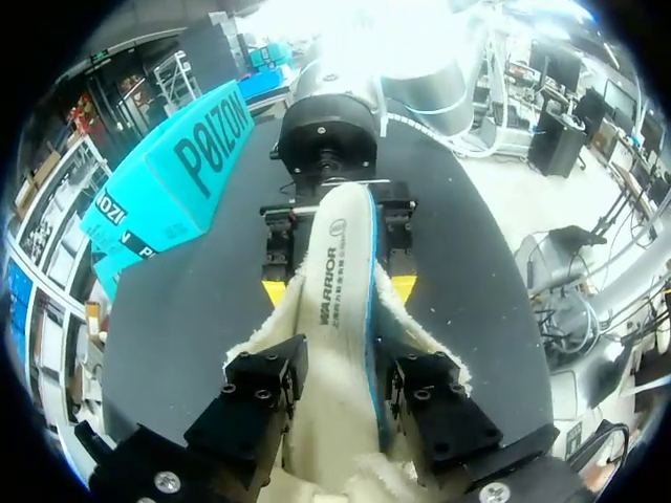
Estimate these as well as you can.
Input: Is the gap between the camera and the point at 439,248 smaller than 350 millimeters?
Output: Yes.
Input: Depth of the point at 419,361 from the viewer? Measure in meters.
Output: 0.08
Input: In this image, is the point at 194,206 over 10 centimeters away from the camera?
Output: Yes.
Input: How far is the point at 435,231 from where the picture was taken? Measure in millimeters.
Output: 222
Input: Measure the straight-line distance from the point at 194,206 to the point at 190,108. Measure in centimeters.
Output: 41
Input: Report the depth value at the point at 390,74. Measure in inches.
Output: 7
